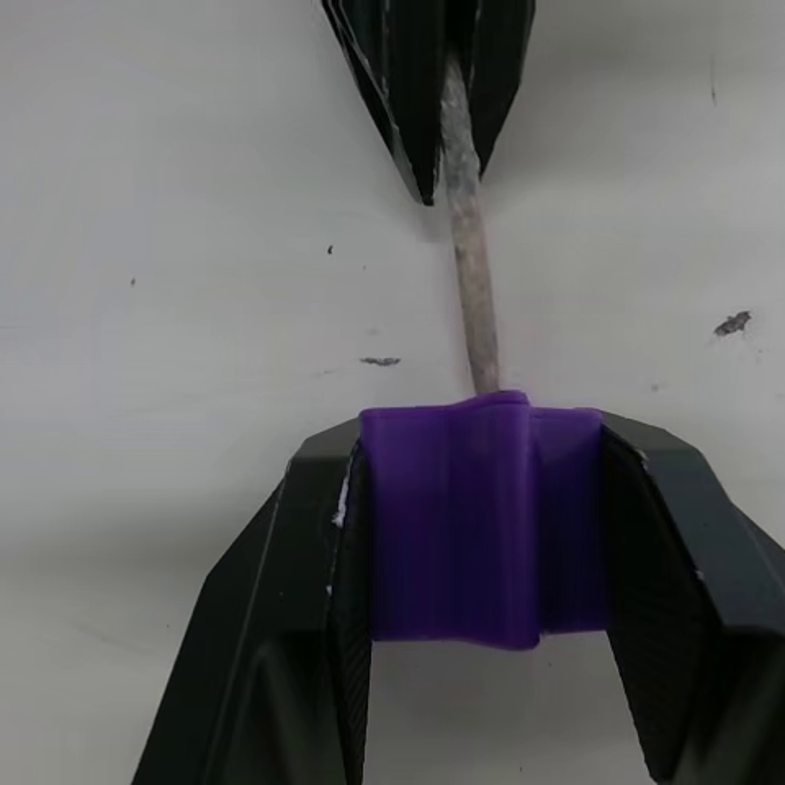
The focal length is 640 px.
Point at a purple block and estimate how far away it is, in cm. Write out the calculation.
Position in the image: (486, 483)
Edges: (480, 398), (486, 643)
Size in pixels = sqrt((486 - 480)^2 + (643 - 398)^2) = 245 px
Real size: about 2.9 cm
Depth = focal length * real size / size in pixels = 640 * 2.9 / 245 = 7.6 cm
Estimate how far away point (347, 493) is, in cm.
7.4
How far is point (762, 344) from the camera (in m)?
0.110
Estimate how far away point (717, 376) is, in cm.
10.8
